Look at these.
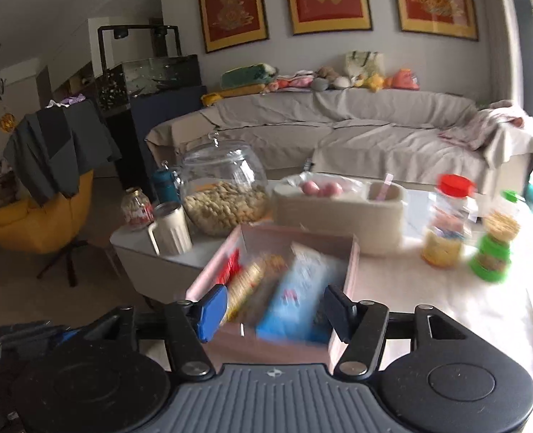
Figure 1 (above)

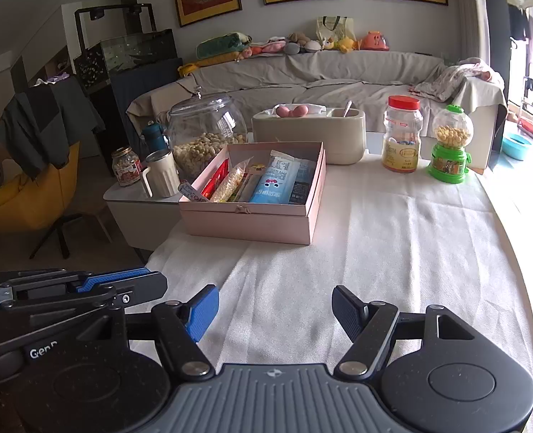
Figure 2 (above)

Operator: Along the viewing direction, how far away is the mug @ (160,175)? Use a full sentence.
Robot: From the viewpoint of this photo, the mug @ (160,175) is 775 mm away.
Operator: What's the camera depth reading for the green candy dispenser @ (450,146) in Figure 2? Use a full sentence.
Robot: Seen from the camera, the green candy dispenser @ (450,146) in Figure 2 lies at a depth of 412 mm.
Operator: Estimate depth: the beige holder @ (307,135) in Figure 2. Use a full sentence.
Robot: In camera coordinates, the beige holder @ (307,135) in Figure 2 has a depth of 509 mm.
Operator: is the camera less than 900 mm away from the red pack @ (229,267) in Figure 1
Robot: yes
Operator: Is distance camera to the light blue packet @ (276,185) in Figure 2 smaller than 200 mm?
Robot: no
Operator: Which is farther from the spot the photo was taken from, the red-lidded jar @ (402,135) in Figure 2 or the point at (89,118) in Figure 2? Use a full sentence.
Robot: Of the red-lidded jar @ (402,135) in Figure 2 and the point at (89,118) in Figure 2, the camera is farther from the point at (89,118) in Figure 2.
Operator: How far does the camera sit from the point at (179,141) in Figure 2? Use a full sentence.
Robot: The z-distance from the camera to the point at (179,141) in Figure 2 is 846 mm.
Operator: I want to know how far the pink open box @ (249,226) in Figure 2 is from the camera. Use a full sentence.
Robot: From where the picture was taken, the pink open box @ (249,226) in Figure 2 is about 376 mm away.
